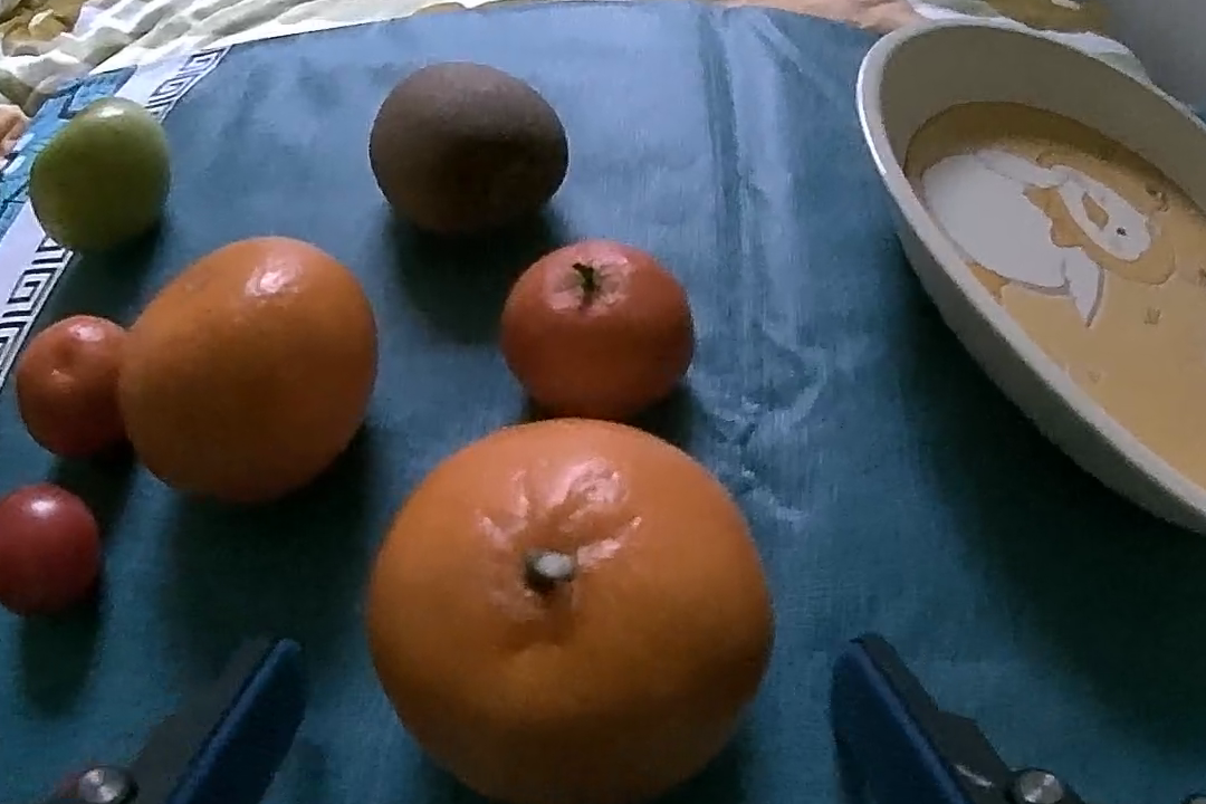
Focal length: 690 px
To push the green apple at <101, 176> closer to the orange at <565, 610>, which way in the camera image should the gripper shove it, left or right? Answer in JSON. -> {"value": "right"}
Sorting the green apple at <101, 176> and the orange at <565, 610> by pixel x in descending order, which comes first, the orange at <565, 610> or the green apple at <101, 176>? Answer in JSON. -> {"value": "the orange"}
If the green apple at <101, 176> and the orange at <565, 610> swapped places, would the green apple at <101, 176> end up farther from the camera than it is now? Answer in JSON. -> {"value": "no"}
